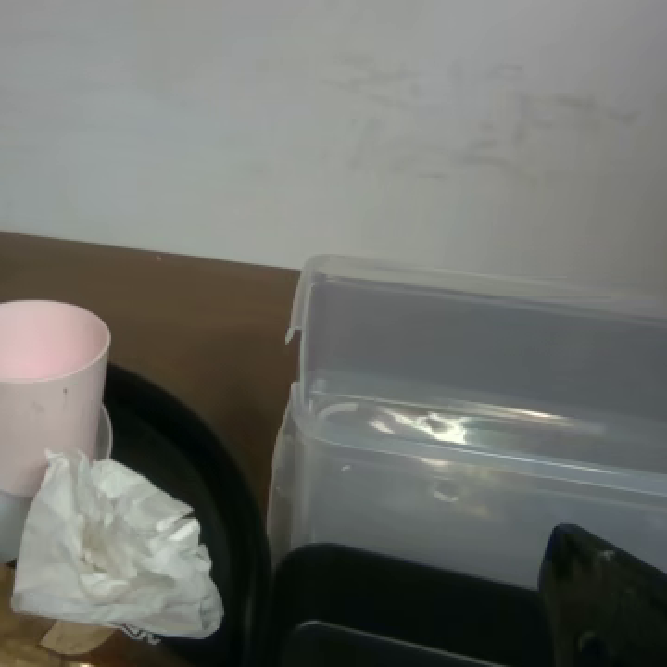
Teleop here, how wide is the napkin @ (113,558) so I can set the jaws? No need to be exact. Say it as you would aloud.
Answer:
seven centimetres
